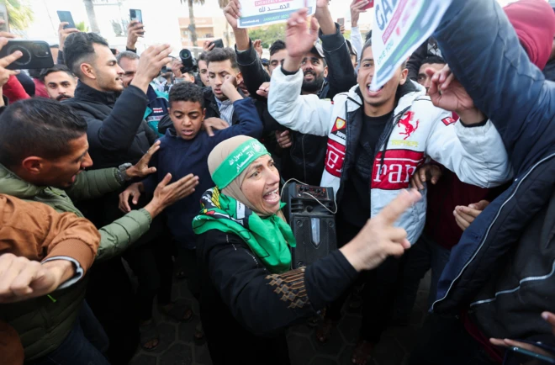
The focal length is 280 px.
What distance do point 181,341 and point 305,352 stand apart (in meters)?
1.23

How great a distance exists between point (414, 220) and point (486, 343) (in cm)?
81

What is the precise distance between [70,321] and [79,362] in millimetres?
231

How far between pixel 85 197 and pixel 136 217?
64cm

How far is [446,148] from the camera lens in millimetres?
1646

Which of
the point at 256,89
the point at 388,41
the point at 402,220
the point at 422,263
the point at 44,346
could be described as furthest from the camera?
the point at 256,89

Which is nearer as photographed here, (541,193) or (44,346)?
(541,193)

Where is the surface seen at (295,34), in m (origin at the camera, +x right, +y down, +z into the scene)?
(0.12, -0.99, 1.86)

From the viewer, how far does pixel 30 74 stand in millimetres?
4148

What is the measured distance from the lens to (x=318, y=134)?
237cm

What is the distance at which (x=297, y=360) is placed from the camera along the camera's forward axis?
2.53 metres

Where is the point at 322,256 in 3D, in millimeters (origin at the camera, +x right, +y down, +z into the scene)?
(254, 415, 1564)

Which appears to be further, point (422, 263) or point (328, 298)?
point (422, 263)

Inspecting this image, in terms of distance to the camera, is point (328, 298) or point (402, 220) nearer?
point (328, 298)

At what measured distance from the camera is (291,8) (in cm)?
185

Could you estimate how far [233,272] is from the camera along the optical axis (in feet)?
3.78

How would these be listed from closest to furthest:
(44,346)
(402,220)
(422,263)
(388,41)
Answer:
(388,41) → (44,346) → (402,220) → (422,263)

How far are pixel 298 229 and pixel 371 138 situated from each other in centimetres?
93

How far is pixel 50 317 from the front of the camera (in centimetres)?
131

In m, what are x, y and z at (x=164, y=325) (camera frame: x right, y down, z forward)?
(-1.19, 1.50, 2.92)

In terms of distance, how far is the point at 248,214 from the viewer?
4.66 ft

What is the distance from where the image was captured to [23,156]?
50.2 inches

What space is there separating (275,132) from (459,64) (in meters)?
2.23
